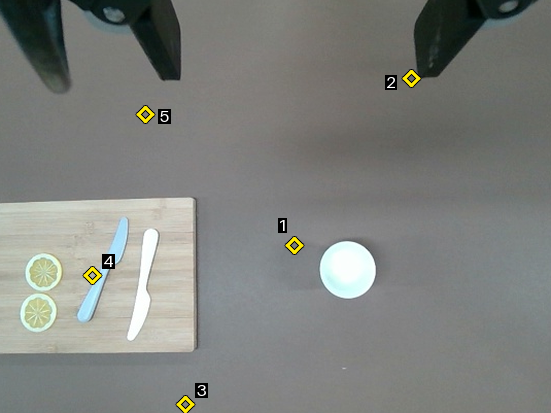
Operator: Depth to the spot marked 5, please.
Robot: 26.3 inches
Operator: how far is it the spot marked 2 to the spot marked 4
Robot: 24.0 inches
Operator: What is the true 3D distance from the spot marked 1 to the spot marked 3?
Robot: 11.6 inches
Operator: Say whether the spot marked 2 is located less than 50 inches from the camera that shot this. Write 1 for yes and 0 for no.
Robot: 1
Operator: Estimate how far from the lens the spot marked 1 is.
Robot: 24.8 inches
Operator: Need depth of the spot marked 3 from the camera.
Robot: 23.5 inches
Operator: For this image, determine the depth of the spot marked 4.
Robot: 24.7 inches
